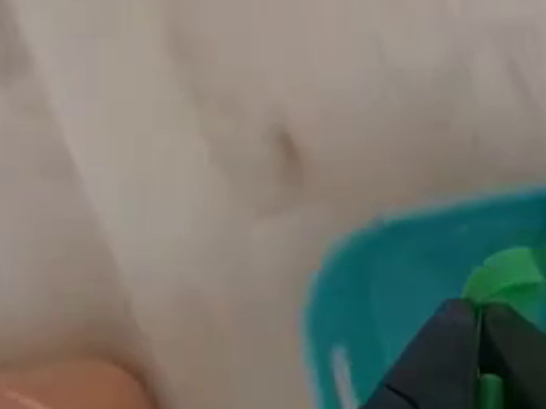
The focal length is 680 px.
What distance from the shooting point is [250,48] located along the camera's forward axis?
0.236 meters

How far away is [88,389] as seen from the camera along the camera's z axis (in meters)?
0.227

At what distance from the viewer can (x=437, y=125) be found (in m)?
0.223

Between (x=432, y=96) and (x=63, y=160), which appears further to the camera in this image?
(x=63, y=160)

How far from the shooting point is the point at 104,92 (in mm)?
249

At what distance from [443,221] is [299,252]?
54 mm

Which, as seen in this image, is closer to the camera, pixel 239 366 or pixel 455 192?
pixel 455 192

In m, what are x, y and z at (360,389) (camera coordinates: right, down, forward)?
(0.027, 0.056, 0.203)

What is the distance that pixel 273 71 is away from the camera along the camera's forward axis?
23.4 cm

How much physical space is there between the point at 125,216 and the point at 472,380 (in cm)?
19.3

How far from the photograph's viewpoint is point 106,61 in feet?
0.812

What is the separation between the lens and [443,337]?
86 millimetres

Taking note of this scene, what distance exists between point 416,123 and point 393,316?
0.219 feet

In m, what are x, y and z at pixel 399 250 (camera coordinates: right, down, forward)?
(0.043, 0.016, 0.226)

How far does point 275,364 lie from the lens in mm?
245

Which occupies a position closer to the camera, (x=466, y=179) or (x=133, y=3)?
(x=466, y=179)

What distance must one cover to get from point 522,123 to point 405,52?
0.046m

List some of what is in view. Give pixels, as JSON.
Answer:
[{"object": "green band", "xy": [503, 279]}]
